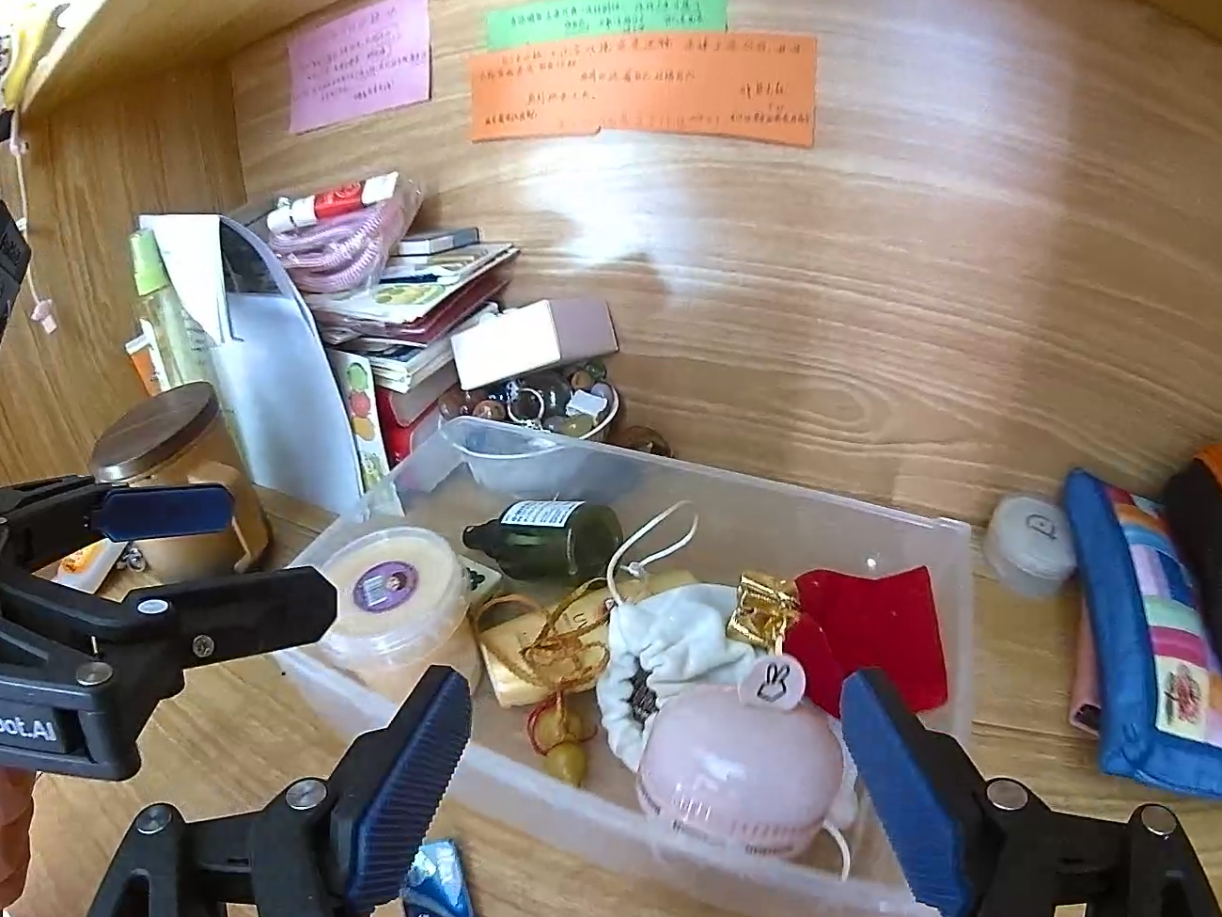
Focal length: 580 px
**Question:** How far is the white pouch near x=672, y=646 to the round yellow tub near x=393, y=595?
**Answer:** ~0.109 m.

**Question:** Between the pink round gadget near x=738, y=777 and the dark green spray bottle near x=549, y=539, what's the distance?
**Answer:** ~0.146 m.

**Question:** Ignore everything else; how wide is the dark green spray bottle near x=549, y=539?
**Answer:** ~0.038 m.

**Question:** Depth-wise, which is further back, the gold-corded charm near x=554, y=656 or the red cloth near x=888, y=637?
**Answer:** The gold-corded charm.

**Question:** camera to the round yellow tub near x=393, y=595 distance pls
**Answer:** ~0.209 m.

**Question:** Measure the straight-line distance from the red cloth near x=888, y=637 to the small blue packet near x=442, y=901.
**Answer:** ~0.192 m.

